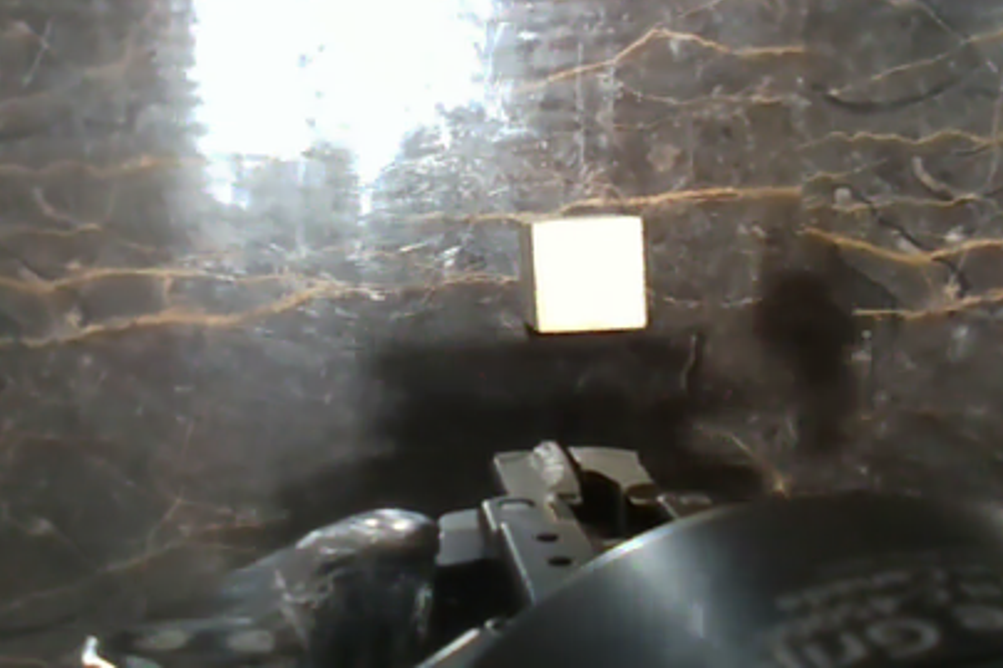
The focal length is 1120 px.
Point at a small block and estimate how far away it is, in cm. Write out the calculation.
Location: (584, 254)
Opposite edges: (522, 277), (644, 271)
Size in the image = √((644 − 522)² + (277 − 271)²) = 122 px
Actual size ≈ 3.3 cm
Distance = focal length × actual size / size in the image = 1120 × 3.3 / 122 = 30.3 cm
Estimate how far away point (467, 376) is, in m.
0.333
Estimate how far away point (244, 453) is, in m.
0.333
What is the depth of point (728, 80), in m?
0.329
